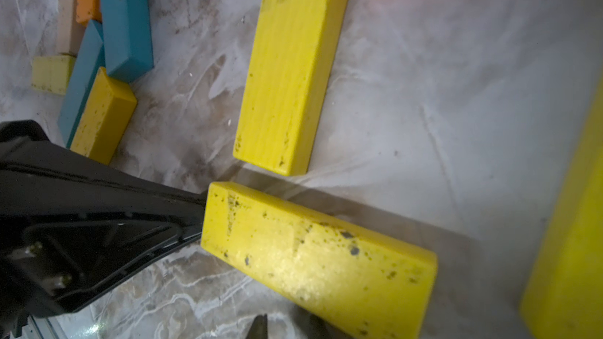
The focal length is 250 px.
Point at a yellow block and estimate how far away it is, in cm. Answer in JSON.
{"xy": [360, 277], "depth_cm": 7.4}
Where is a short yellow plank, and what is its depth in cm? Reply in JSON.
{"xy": [112, 102], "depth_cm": 15.5}
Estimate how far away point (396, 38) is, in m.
0.081
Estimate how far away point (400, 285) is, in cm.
6.8
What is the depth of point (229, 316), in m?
0.123
